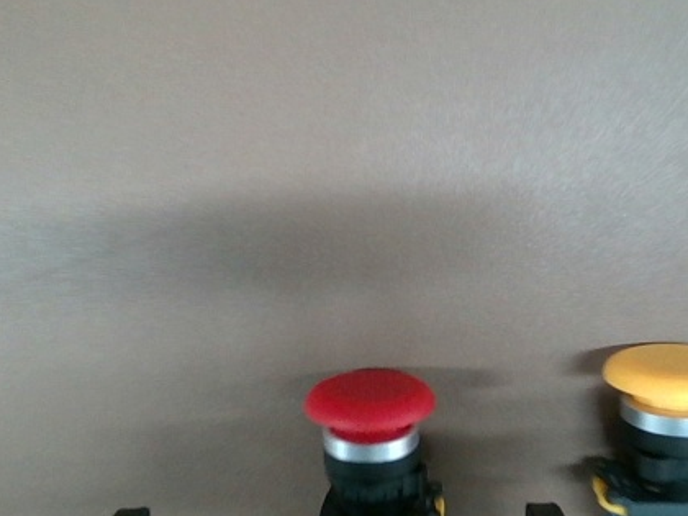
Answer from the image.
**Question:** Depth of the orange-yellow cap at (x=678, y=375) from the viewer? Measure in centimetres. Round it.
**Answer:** 17 cm

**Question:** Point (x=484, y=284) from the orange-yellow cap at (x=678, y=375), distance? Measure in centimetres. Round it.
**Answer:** 6 cm

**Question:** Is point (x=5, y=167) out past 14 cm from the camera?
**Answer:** yes

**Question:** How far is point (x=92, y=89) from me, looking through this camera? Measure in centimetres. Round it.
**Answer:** 21 cm

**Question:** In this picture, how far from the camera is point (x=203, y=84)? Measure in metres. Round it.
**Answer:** 0.21 m

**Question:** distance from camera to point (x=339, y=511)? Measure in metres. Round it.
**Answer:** 0.18 m

